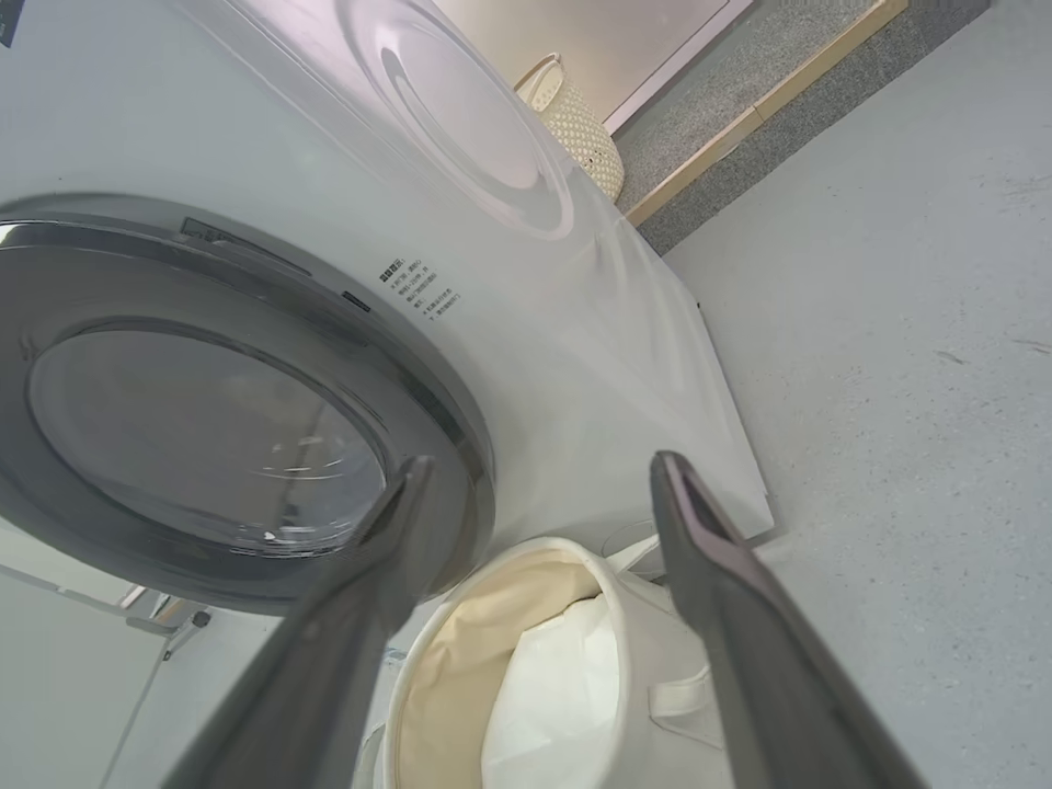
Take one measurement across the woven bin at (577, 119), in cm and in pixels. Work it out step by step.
Physical size ≈ 25.3 cm
Edges: (533, 68), (625, 173)
Apparent size = √((625 − 533)² + (173 − 68)²) = 140 px
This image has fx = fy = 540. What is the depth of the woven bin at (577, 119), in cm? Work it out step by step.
Distance from the camera = focal length × physical size / apparent size = 540 × 25.3 / 140 = 97.6 cm
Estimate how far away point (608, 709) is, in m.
0.502
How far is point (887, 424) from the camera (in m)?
0.576
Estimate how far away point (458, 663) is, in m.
0.608
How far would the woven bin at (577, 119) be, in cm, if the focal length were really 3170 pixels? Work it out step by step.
Distance from the camera = focal length × physical size / apparent size = 3170 × 25.3 / 140 = 572.9 cm
